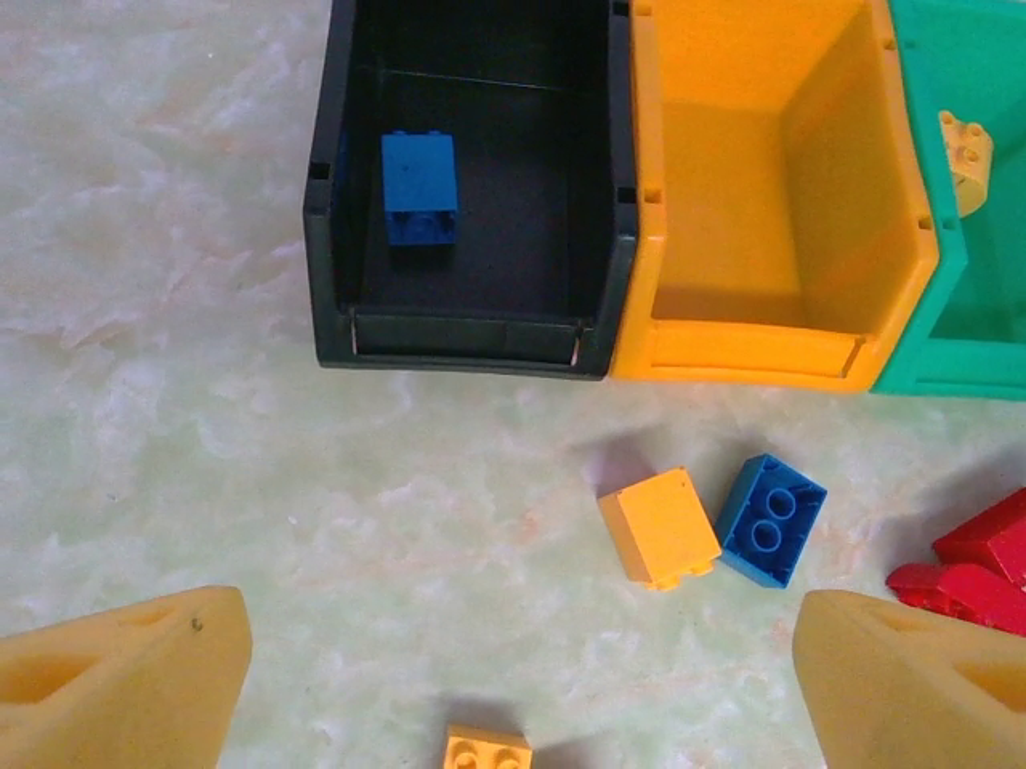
range the black bin located at column 525, row 79 to the blue brick located at column 763, row 524 ... 10 inches.
distance camera to the black bin located at column 525, row 79 ... 13 inches.
